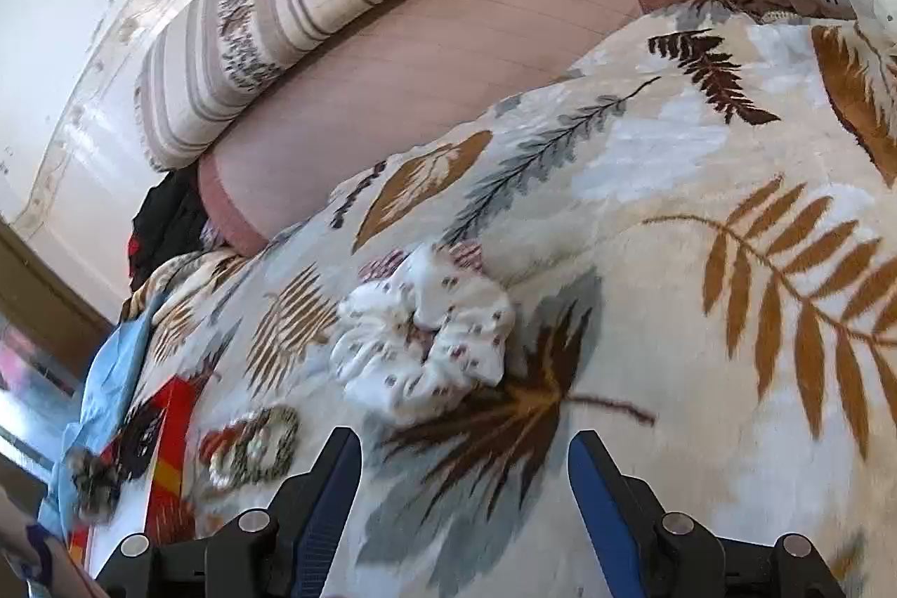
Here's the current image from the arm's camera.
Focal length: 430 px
Input: In the photo, is the blue cloth at (113, 373) right or left of the white dotted scrunchie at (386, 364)?
Output: Left
Input: Seen from the camera, does the white dotted scrunchie have to move closer or farther to get over to the blue cloth at (113, 373)?
Output: Farther
Input: width of the white dotted scrunchie less than 4.9 inches? Write 1 for yes and 0 for no.
Output: 1
